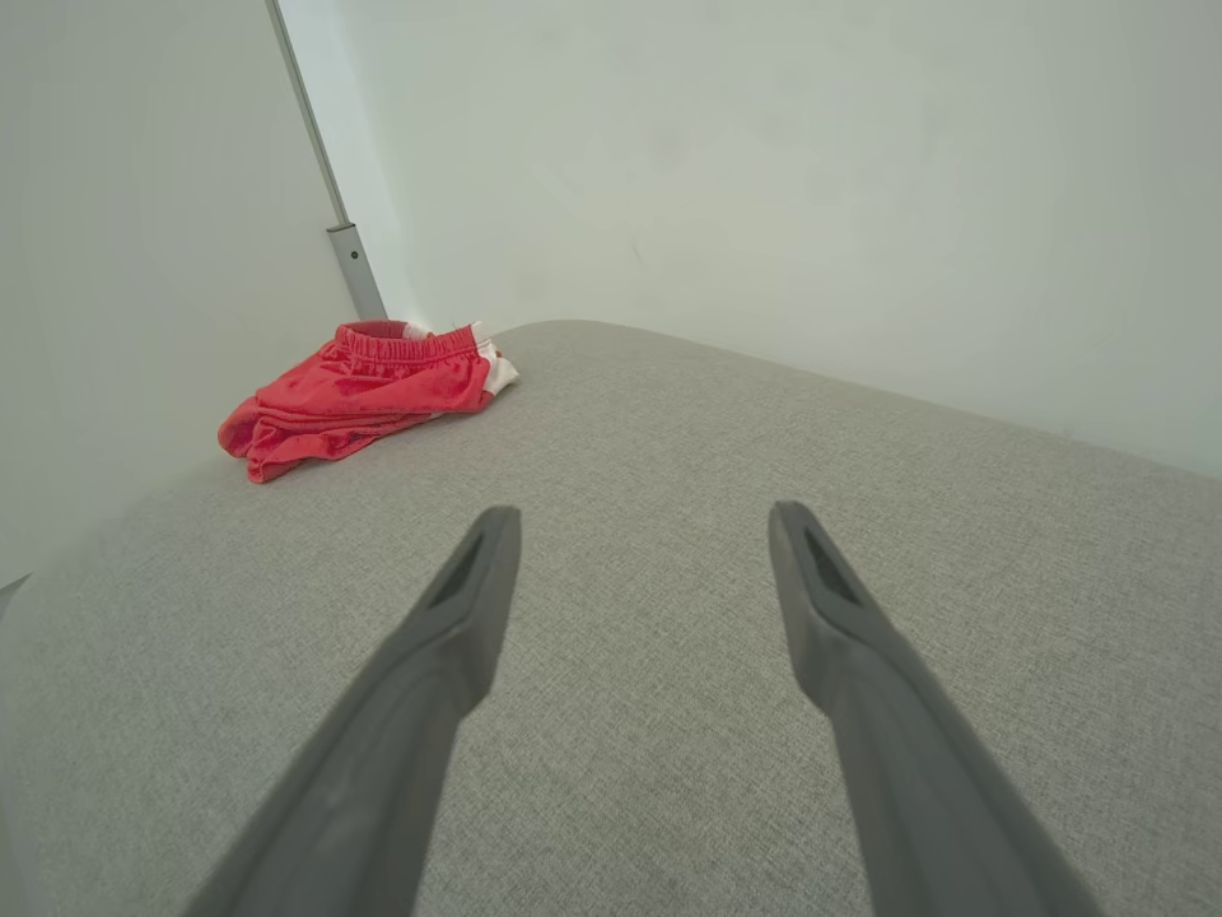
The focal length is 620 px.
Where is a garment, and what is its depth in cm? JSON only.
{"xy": [354, 395], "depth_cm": 40.6}
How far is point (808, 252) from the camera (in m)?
0.57
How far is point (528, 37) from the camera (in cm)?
66.6
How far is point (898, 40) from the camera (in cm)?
44.5
